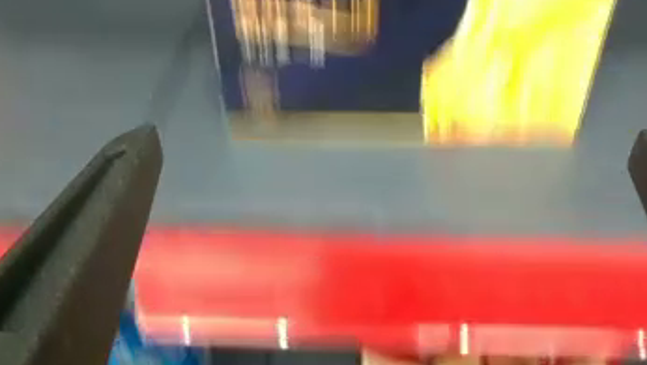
Question: Depth of the spot at pixel (x=70, y=167) from the viewer? (in mm)
Answer: Estimated at 265 millimetres.

Question: Does the gap between the lens and the spot at pixel (x=0, y=43) exceed 200 millimetres?
Answer: yes

Question: What's the distance to the spot at pixel (x=595, y=171) from the camera position? (in mm)
Answer: Around 246 millimetres.

Question: Estimate depth: the blue box @ (x=414, y=8). (in mm)
Answer: It's roughly 233 millimetres from the lens.

Question: Let me know the depth of the spot at pixel (x=393, y=298). (in mm)
Answer: Close to 232 millimetres.

Question: From this vantage point, how far off is the spot at pixel (x=531, y=19)? (in mm)
Answer: Approximately 231 millimetres.

Question: How far back from the lens is the spot at pixel (x=163, y=283)? (in mm)
Answer: Somewhere near 241 millimetres.

Question: How much distance lies between the blue box @ (x=414, y=8) and the spot at pixel (x=393, y=298), point to point? (in mm)
Answer: The distance is about 111 millimetres.

